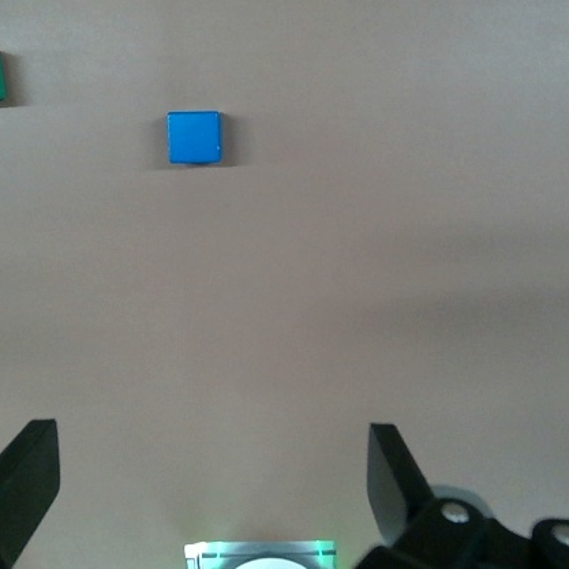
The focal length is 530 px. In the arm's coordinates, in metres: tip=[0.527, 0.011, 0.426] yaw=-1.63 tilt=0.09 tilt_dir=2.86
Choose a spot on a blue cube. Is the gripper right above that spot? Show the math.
Blue cube: at (191, 131)
Spot straight below the gripper: (248, 219)
Gap right in the picture ≈ -0.052 m
Gap up in the picture ≈ 0.094 m
Picture right, in the arm's axes = (cos(yaw), sin(yaw)) = (cos(-1.63), sin(-1.63)) = (-0.059, -0.998)
Picture up, in the arm's axes = (-sin(yaw), cos(yaw)) = (0.998, -0.059)
Move = gap right × picture right + gap up × picture up = -0.052 × (-0.059, -0.998) + 0.094 × (0.998, -0.059) = (0.097, 0.046) m
New position = tip + move = (0.527, 0.011) + (0.097, 0.046) = (0.624, 0.057) m
Length of the move = √(0.097² + 0.046²) = 0.107 m
Lined up (within 0.02 m)? 0.107 ≥ 0.02, so no
